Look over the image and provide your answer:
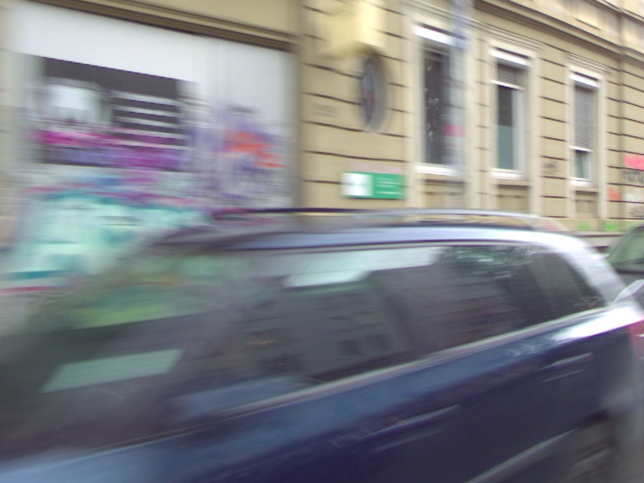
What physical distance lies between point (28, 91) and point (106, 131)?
68 cm

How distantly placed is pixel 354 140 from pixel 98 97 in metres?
2.80

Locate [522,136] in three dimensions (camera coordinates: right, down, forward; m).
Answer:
(3.28, -1.65, 9.29)

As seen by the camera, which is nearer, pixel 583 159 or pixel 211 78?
pixel 211 78

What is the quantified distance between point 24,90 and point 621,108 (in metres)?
9.96

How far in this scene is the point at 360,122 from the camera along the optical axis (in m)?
7.08

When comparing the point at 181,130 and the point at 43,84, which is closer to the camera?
the point at 43,84

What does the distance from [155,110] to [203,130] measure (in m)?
0.51

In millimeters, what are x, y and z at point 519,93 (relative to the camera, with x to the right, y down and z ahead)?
(3243, -2339, 9300)

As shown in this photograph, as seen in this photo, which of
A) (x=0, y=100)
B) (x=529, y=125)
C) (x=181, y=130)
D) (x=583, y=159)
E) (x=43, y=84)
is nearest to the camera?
(x=0, y=100)

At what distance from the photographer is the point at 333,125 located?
269 inches

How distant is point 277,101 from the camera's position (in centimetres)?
671

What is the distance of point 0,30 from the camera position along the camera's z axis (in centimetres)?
506

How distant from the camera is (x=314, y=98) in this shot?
667 cm

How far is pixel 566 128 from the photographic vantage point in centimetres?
962

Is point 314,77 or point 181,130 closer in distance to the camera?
point 181,130

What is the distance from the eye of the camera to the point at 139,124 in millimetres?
5868

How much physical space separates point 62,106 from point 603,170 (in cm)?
901

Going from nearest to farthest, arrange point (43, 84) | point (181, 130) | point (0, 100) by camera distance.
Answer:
point (0, 100) → point (43, 84) → point (181, 130)

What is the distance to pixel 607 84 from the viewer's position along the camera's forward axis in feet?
34.1

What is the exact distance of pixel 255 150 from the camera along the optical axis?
6.56 meters

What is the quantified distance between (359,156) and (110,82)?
9.26 feet

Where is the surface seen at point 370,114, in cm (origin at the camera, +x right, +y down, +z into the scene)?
(62, -156, 744)
